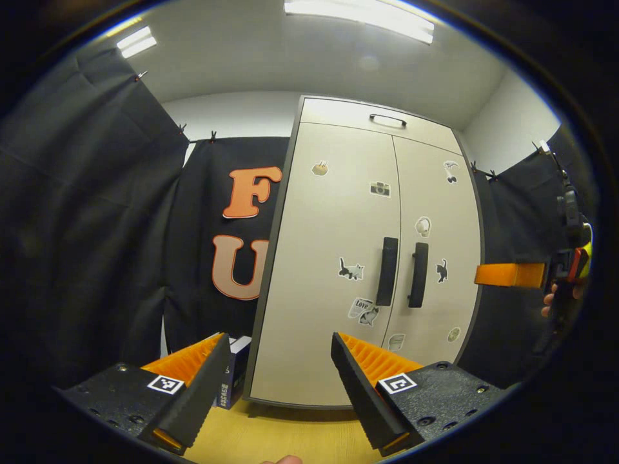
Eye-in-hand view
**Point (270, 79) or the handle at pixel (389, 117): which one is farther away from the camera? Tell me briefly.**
For point (270, 79) versus the handle at pixel (389, 117), the deeper object is point (270, 79).

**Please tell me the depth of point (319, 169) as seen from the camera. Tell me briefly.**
The depth of point (319, 169) is 459 millimetres.

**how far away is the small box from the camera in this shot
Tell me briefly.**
The range from the camera to the small box is 389 millimetres.

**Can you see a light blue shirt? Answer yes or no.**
No.

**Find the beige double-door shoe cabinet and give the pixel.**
(336, 258)

